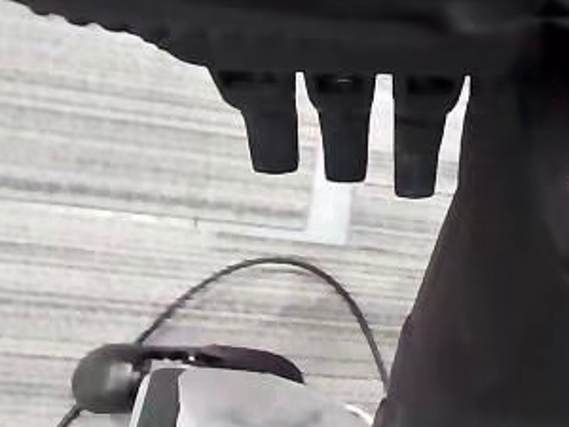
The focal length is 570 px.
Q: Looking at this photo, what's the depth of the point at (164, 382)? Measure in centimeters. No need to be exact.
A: Around 31 centimetres.
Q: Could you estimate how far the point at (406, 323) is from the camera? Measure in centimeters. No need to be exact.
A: Around 10 centimetres.
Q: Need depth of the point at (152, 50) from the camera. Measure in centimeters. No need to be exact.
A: Around 71 centimetres.
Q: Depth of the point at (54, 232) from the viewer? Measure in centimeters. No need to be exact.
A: Around 66 centimetres.
